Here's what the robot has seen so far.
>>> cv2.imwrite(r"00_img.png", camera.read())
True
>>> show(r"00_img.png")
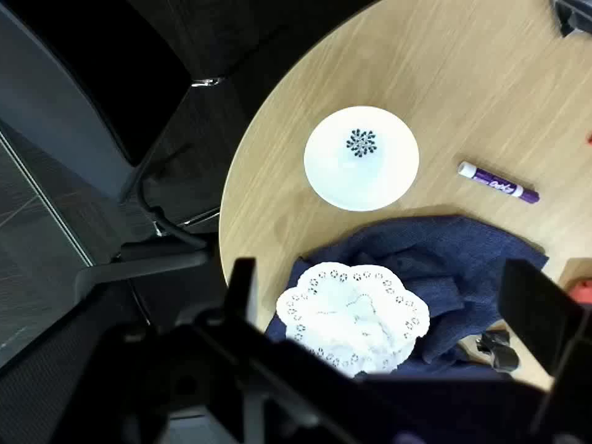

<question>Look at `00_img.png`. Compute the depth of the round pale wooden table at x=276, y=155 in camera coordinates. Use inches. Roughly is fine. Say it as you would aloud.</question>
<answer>twenty-six inches</answer>
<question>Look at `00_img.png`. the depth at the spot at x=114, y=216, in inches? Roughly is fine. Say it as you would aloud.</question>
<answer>sixty-eight inches</answer>
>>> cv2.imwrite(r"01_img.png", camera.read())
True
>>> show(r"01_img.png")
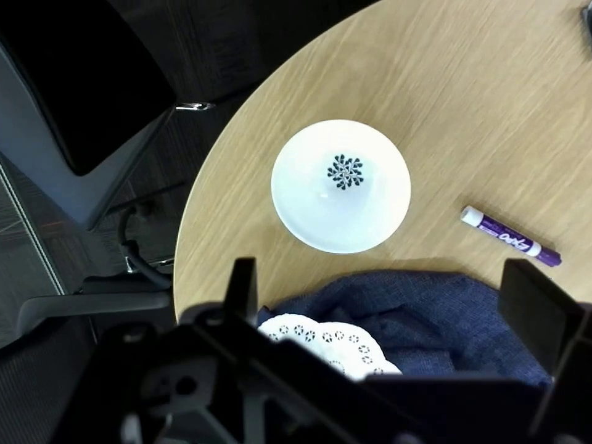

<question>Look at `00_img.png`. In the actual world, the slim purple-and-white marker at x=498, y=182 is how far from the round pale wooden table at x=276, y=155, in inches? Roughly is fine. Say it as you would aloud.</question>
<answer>twelve inches</answer>
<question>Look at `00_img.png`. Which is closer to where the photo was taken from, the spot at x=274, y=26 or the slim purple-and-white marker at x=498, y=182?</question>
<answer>the slim purple-and-white marker at x=498, y=182</answer>
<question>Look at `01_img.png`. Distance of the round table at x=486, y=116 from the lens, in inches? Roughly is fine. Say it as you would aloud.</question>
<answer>nineteen inches</answer>
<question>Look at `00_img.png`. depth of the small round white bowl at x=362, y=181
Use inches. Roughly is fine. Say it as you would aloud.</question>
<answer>twenty-five inches</answer>
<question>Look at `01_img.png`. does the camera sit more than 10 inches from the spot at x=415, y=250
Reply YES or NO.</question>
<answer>YES</answer>
